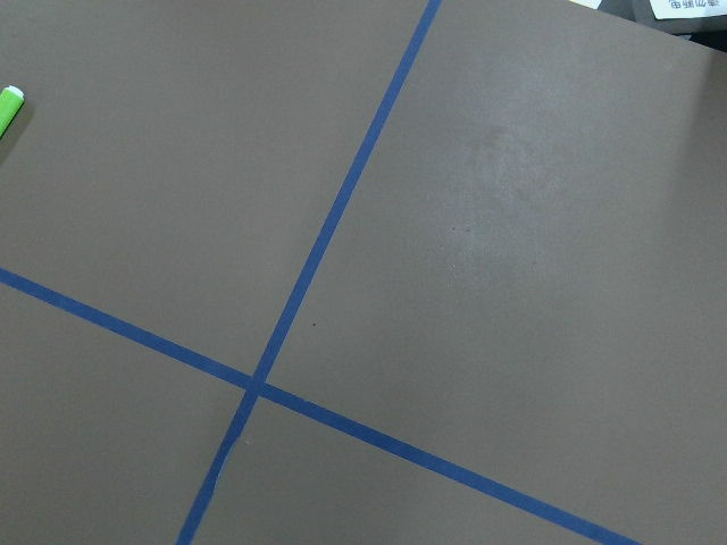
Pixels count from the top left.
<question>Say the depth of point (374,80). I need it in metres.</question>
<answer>0.44 metres</answer>
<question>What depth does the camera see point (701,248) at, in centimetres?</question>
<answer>40 centimetres</answer>
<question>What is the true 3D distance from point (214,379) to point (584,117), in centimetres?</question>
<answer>36 centimetres</answer>
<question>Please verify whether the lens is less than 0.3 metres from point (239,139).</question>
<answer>No</answer>
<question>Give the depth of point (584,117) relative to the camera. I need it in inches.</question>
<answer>17 inches</answer>
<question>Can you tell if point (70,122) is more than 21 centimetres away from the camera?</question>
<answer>Yes</answer>
